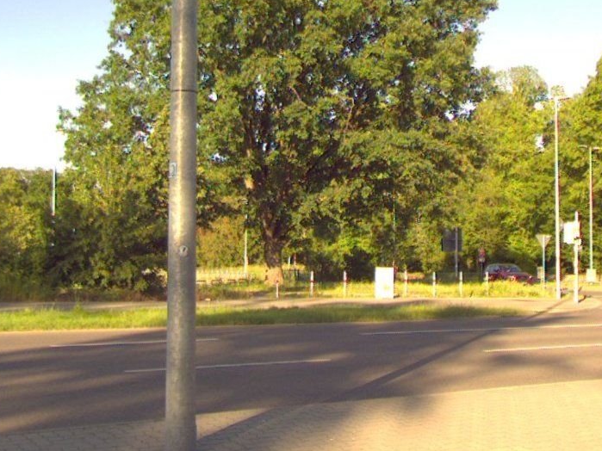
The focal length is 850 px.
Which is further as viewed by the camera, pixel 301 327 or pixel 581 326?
pixel 581 326

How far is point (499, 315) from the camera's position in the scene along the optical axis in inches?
813

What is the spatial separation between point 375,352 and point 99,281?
1756cm

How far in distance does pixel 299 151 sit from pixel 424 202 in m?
7.25

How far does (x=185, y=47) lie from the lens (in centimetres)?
548

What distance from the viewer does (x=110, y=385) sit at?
859 cm

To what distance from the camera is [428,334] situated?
48.4 ft

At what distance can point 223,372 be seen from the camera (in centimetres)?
969

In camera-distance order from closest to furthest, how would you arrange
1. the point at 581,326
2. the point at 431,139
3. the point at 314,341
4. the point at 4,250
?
the point at 314,341, the point at 581,326, the point at 4,250, the point at 431,139

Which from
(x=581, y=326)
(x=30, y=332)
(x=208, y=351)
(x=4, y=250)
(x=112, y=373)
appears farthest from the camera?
(x=4, y=250)

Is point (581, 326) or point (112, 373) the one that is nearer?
point (112, 373)

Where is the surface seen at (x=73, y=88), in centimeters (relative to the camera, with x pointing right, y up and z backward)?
(-1236, 716, -4572)

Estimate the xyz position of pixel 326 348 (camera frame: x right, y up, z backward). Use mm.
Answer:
(369, -1720, -12343)

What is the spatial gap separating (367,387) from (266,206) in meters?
36.7

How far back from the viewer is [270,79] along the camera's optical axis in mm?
39086

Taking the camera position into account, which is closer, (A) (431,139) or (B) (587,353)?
(B) (587,353)

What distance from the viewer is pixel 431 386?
887cm

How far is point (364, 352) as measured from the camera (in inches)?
472

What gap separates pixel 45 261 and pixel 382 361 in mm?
17788

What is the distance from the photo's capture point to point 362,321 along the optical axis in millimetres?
18373

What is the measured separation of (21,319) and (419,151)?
30.5 meters

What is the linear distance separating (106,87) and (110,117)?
1754mm

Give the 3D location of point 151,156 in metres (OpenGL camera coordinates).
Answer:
(-5.23, 2.33, -29.41)
